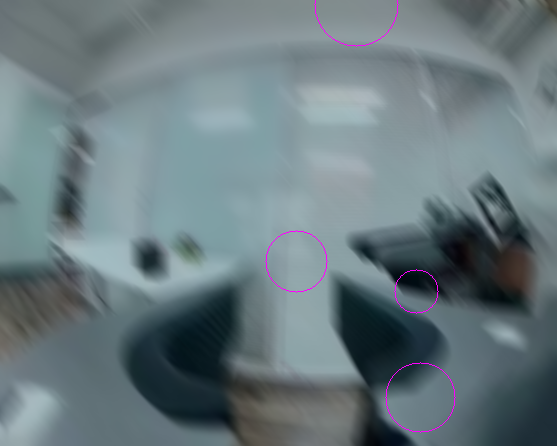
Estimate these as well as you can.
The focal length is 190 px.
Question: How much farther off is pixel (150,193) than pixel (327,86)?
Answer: 10.3 inches.

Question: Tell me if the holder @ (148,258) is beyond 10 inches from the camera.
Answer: Yes.

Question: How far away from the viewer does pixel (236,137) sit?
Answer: 46.8 inches.

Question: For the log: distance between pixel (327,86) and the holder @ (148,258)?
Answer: 58.0 inches.

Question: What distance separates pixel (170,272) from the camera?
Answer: 32.4 inches.

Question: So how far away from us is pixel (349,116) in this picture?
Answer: 41.5 inches.

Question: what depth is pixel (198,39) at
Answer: 49.4 inches.

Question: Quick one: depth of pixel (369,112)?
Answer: 40.5 inches.

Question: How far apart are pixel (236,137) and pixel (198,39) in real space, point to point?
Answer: 51.9 inches.

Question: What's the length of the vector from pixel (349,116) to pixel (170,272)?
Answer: 53.9 inches.

